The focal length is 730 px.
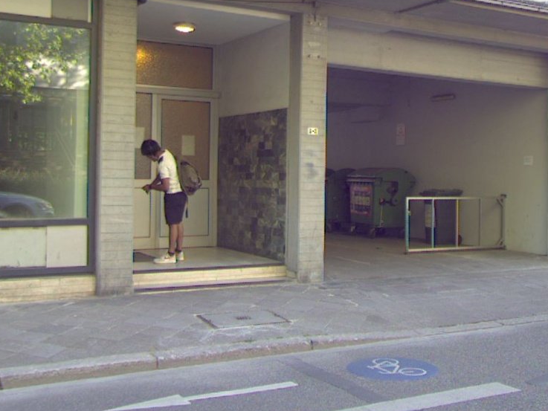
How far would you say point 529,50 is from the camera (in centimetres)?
1217

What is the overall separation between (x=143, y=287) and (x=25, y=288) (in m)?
1.28

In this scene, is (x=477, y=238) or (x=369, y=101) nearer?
(x=477, y=238)

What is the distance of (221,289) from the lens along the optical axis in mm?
8595

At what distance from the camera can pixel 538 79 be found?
12.3 m

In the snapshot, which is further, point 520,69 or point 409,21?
point 520,69

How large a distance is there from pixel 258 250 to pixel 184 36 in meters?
3.47

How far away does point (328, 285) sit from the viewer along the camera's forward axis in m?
9.04

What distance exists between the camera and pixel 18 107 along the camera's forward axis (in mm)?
12256

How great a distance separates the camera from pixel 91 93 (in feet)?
26.8

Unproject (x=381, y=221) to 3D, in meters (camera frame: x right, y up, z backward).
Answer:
(2.26, -0.31, -15.40)

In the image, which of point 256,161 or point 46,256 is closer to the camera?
point 46,256

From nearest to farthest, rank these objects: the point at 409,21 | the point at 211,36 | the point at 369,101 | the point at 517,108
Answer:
the point at 409,21 < the point at 211,36 < the point at 517,108 < the point at 369,101

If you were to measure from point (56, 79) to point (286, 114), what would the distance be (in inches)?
118

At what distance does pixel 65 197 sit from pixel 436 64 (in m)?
5.86

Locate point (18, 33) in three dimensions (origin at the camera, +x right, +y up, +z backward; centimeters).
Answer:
(-310, 201, -892)

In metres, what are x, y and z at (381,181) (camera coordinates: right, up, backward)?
(2.25, 0.48, -15.18)

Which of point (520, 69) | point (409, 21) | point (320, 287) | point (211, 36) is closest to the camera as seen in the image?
point (320, 287)

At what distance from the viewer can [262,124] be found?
10.1 metres

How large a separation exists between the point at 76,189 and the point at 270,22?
11.1 feet

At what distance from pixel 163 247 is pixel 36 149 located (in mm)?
2983

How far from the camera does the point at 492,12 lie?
395 inches

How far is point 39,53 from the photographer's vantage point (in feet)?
34.9
